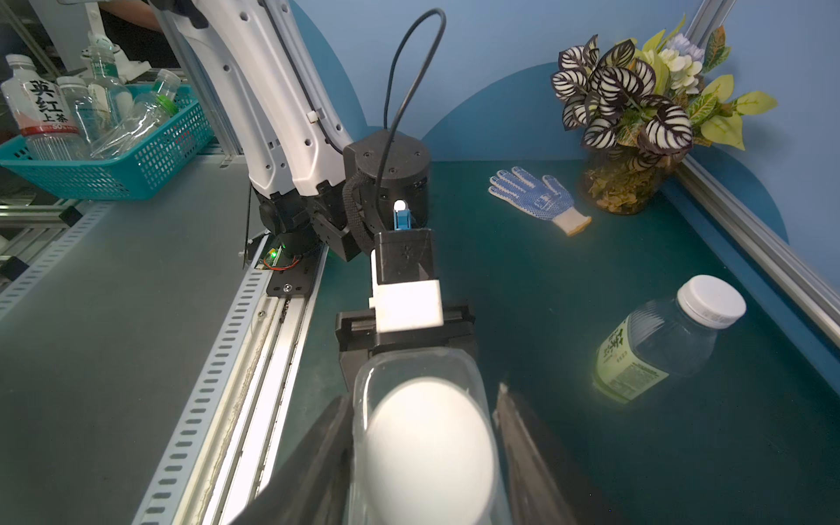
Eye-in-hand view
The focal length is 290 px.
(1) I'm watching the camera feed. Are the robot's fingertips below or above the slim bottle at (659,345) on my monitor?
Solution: below
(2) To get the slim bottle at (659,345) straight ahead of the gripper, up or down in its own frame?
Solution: down
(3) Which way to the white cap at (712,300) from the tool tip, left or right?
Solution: right
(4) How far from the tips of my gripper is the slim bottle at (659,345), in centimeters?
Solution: roughly 29.6 centimeters
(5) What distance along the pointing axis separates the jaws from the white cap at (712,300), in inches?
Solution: roughly 5.6 inches
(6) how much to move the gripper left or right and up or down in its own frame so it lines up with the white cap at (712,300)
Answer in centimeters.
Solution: right: 23.9 centimeters / down: 6.2 centimeters
